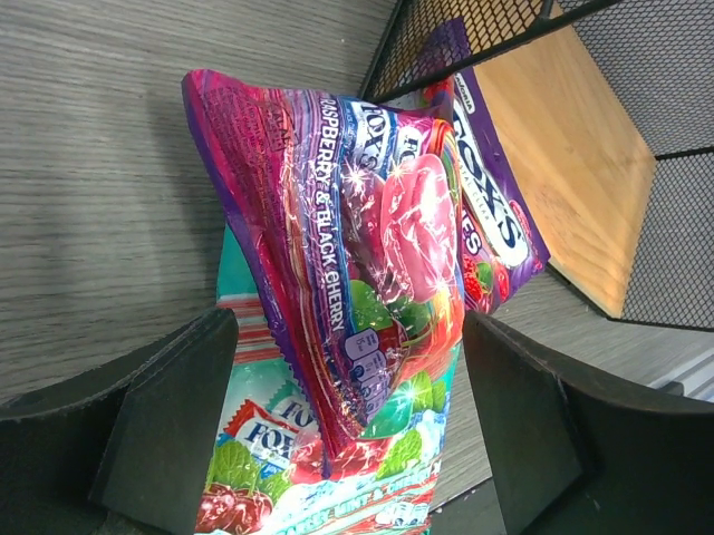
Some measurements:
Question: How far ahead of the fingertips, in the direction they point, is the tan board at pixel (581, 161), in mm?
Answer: roughly 174 millimetres

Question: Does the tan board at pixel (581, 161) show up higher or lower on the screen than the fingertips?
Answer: higher

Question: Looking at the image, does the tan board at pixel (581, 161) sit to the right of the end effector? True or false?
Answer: true

